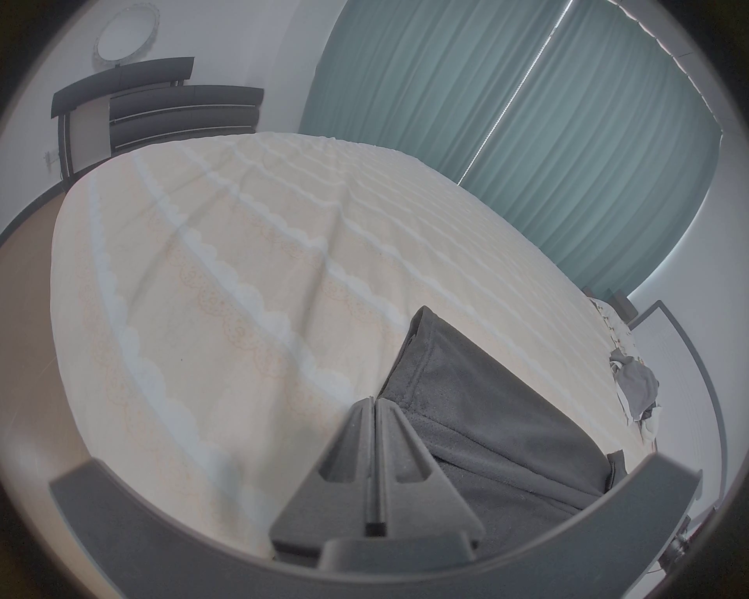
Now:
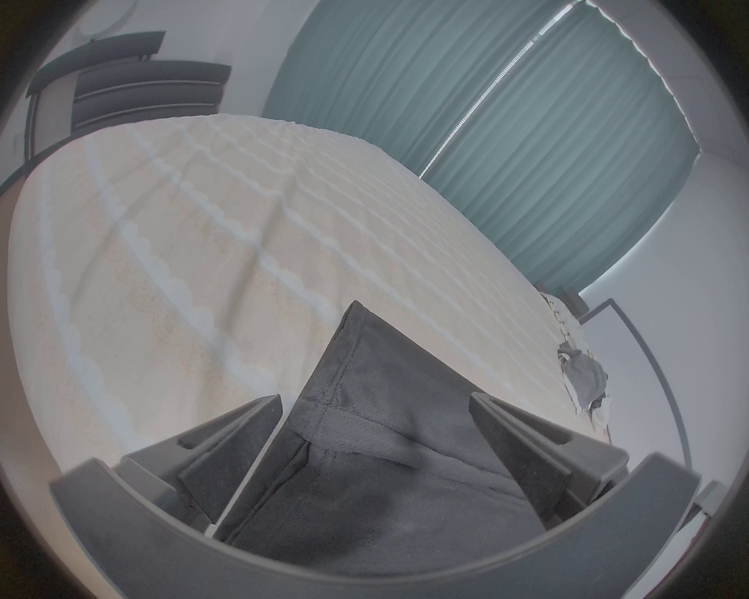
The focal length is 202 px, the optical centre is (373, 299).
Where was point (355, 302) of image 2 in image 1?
[424, 307]
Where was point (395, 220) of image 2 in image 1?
[445, 228]
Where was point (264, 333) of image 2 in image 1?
[338, 338]
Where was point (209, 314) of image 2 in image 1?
[283, 318]
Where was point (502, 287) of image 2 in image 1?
[553, 293]
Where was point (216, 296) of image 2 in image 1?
[289, 301]
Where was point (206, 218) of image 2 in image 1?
[270, 227]
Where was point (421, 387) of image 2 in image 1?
[490, 393]
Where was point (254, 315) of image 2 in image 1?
[327, 320]
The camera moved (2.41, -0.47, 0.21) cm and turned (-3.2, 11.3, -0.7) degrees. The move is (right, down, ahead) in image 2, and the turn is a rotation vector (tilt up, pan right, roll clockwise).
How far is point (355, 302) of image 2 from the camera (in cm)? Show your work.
Match in image 1: (424, 307)
Lens distortion: small
Without the rotation = (424, 307) rotated by (3.2, -11.3, 0.7) degrees = (383, 296)
Disparity in x = 383 - 355 = 28 px
Pixels from centre = 383 - 373 = 10 px
Depth = (focal length · move right - pixels from centre · move ahead) / disparity = (202 · 2.41 - 10 · 0.21) / 28 = (486.82 - 2.1) / 28 = 484.72 / 28 = 17.3 cm
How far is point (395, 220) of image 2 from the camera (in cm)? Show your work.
Match in image 1: (445, 228)
Lens distortion: small
Without the rotation = (445, 228) rotated by (3.2, -11.3, 0.7) degrees = (404, 220)
Disparity in x = 404 - 395 = 9 px, too small to triangulate
Estimated depth ≈ 36.8 cm
